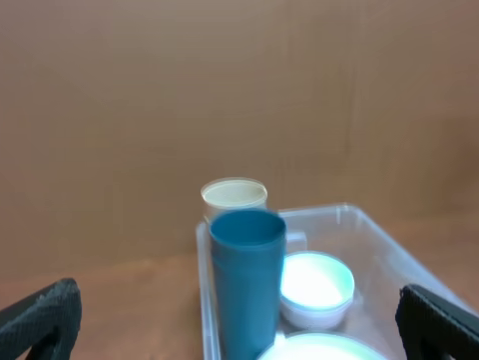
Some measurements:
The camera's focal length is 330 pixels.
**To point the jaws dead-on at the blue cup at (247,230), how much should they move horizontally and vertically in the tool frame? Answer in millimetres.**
8 mm to the right; 162 mm down

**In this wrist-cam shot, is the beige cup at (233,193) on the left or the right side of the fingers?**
Left

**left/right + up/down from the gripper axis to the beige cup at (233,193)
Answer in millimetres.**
13 mm to the left; 158 mm down

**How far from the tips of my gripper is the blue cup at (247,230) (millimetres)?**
Approx. 313 mm

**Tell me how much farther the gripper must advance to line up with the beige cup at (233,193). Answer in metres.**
Approx. 0.357 m

